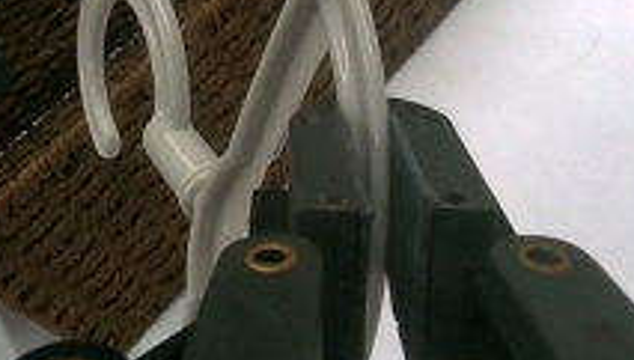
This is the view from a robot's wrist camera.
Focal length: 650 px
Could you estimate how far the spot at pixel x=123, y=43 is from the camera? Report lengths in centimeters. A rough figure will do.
I'd say 54 cm.
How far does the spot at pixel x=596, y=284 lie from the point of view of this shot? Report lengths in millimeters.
Somewhere near 69 mm.
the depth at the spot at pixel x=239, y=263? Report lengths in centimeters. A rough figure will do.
It's 7 cm away.
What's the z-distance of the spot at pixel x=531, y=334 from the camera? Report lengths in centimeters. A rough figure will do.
Approximately 6 cm.
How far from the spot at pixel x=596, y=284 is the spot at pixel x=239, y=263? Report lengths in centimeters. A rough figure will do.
Roughly 4 cm.
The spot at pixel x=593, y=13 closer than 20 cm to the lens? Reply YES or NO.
NO.
